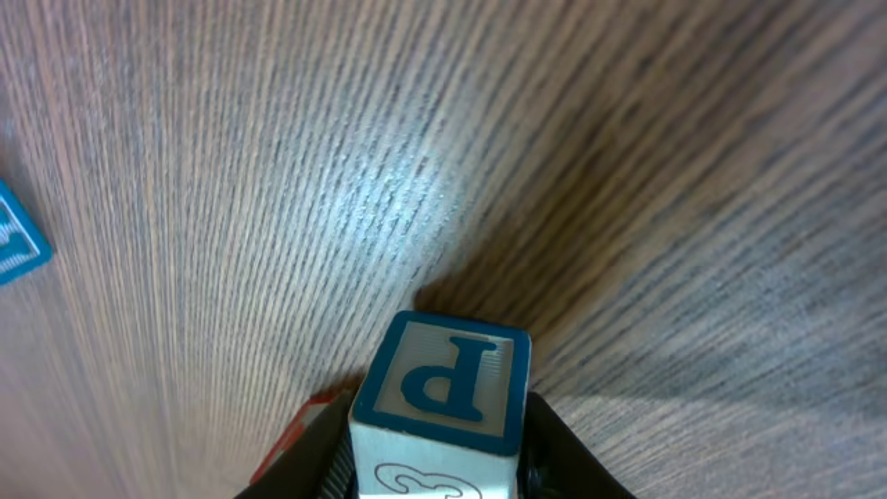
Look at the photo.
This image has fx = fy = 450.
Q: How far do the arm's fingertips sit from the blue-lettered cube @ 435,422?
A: 1.8 centimeters
